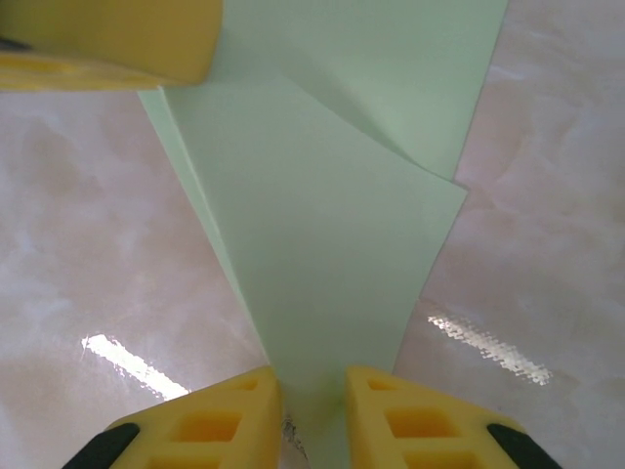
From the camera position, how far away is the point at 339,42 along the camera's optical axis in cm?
10.3

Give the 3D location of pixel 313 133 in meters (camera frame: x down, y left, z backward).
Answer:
(-0.028, 0.000, -0.102)

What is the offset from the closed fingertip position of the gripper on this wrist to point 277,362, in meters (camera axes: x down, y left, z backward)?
(-0.003, 0.010, -0.007)

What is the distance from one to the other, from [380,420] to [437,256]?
4.9 cm

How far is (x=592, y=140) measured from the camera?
99 mm

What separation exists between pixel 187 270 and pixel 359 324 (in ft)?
0.163

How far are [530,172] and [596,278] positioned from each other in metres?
0.032

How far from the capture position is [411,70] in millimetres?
101

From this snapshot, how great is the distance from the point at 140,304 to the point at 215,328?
2.3 cm

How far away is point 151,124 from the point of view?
111 millimetres

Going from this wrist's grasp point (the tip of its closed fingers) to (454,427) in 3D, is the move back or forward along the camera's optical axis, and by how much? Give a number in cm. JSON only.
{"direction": "back", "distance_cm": 3.0}

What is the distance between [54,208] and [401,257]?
0.331 feet

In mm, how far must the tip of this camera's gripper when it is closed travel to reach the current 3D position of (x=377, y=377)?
19

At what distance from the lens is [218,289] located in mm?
106

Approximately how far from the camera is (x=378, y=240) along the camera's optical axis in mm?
99

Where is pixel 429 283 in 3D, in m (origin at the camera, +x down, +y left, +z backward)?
(0.012, -0.030, -0.101)

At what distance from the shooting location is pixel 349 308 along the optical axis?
99 millimetres

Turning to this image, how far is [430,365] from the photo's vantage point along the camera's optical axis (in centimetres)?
10.0

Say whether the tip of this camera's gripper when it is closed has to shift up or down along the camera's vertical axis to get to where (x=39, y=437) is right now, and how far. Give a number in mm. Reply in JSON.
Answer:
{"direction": "down", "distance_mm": 22}

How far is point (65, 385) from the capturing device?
10.9cm

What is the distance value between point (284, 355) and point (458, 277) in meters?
0.050

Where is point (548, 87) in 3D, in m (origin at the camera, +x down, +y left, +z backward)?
(-0.040, -0.062, -0.100)
